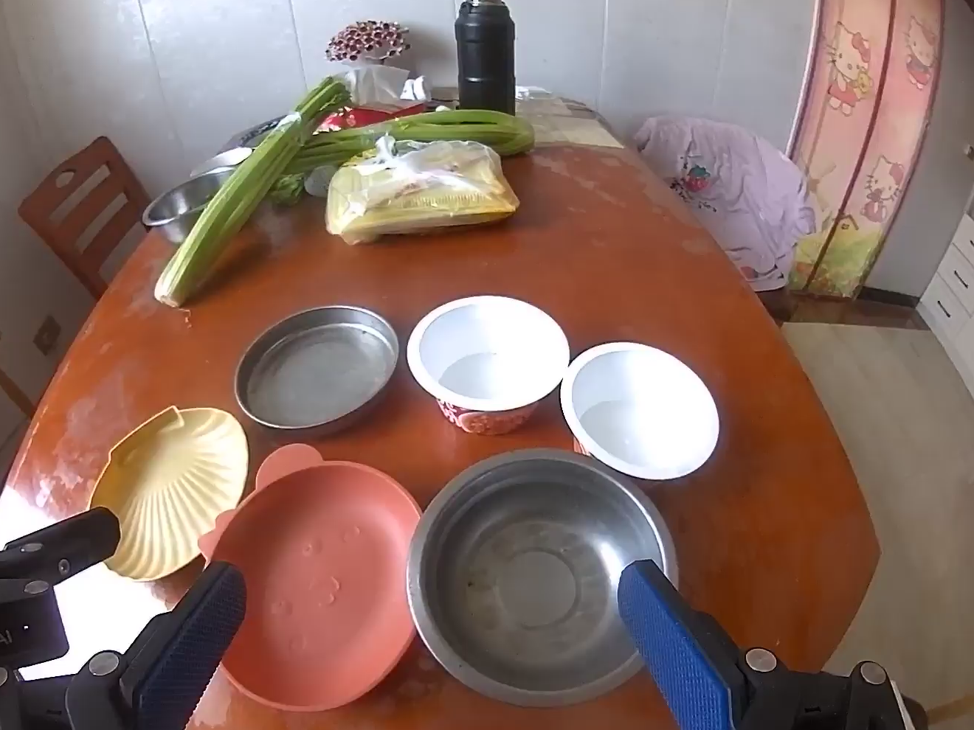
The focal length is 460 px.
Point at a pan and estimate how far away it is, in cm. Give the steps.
Position in the image: (319, 372)
Edges: (242, 409), (395, 333)
Apparent span = √((395 − 242)² + (409 − 333)²) = 171 px
True span ≈ 14.2 cm
Depth = focal length × true span / apparent span = 460 × 14.2 / 171 = 38.2 cm
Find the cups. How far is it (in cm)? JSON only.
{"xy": [489, 357], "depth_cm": 35.8}
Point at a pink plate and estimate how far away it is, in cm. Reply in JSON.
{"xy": [325, 578], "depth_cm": 26.7}
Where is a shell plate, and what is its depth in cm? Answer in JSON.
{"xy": [178, 489], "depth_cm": 30.7}
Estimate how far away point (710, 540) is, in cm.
26.4
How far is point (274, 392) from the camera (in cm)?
36.3
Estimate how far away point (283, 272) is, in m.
0.467
